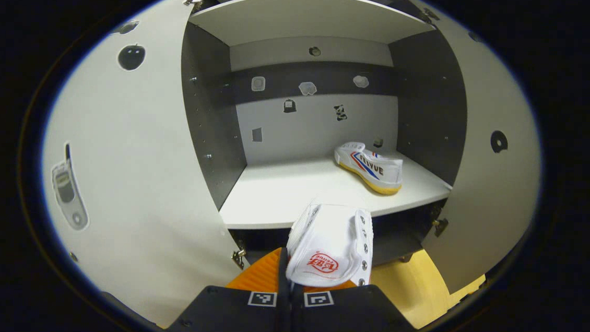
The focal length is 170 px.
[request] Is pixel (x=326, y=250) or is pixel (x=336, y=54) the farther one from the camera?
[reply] pixel (x=336, y=54)
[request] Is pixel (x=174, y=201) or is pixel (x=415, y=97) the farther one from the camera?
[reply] pixel (x=415, y=97)
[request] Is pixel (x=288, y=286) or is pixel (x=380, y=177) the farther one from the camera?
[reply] pixel (x=380, y=177)
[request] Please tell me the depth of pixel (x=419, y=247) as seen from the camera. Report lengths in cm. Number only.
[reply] 29.5
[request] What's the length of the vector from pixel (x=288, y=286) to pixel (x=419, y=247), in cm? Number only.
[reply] 43.2
